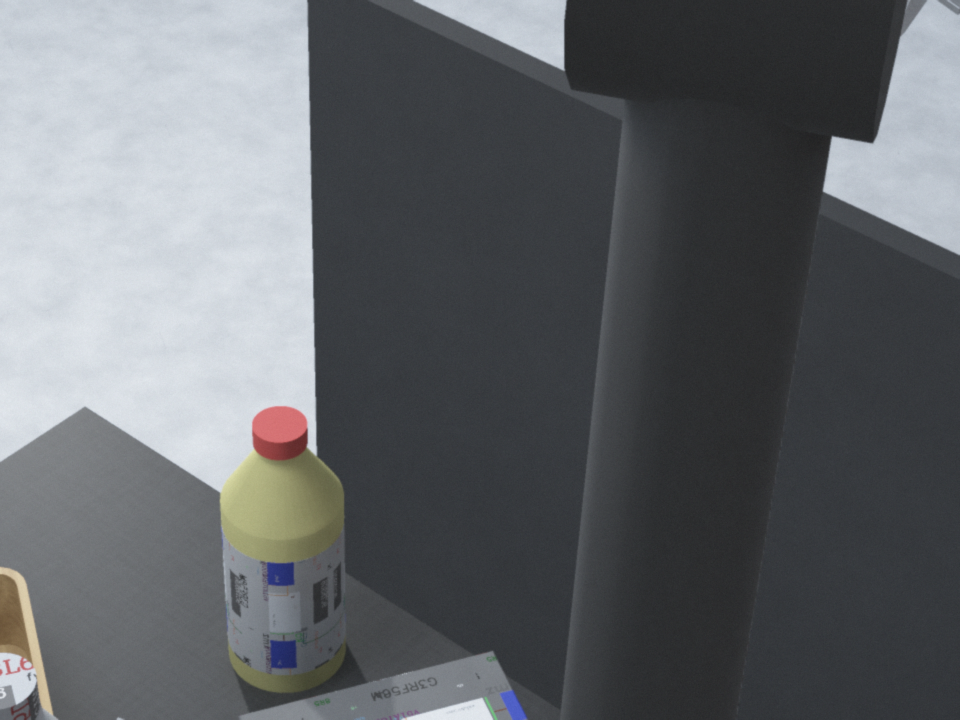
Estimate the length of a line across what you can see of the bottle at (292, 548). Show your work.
Physical size ≈ 6.7 cm
Opposite edges: (223, 550), (344, 548)
Apparent size = √((344 - 223)² + (550 - 548)²) = 121 px
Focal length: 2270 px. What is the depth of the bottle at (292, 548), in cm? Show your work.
Distance from the camera = focal length × physical size / apparent size = 2270 × 6.7 / 121 = 125.7 cm
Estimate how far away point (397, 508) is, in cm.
173.3
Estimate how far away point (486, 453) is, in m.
1.62
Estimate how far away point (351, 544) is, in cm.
180.0
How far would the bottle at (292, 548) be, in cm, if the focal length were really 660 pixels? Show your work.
Distance from the camera = focal length × physical size / apparent size = 660 × 6.7 / 121 = 36.5 cm
